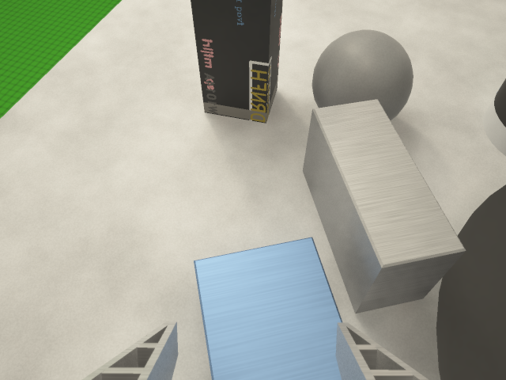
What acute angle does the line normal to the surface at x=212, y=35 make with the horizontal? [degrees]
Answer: 0
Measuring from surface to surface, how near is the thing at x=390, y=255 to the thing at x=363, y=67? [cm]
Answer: 0.9
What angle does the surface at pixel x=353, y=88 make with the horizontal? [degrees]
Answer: 62
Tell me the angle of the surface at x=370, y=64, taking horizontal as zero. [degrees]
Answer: 35
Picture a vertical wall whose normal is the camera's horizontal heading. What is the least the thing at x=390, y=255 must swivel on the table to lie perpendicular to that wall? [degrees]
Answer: 12
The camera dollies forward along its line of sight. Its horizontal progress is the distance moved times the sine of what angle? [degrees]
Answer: 36
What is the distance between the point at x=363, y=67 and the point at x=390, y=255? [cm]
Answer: 10.7
